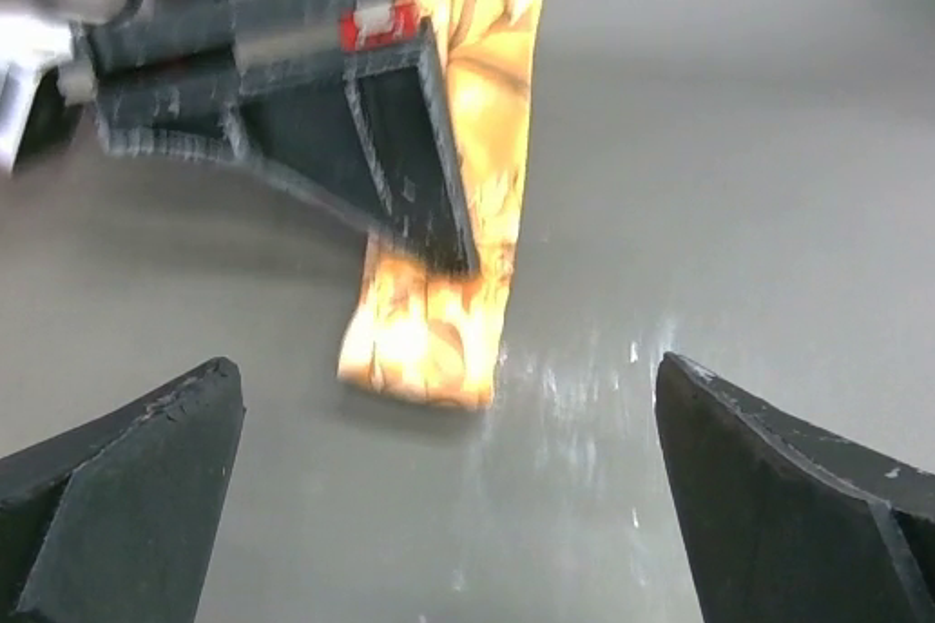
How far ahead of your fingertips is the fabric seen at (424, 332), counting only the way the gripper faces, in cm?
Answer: Close to 4.6cm.
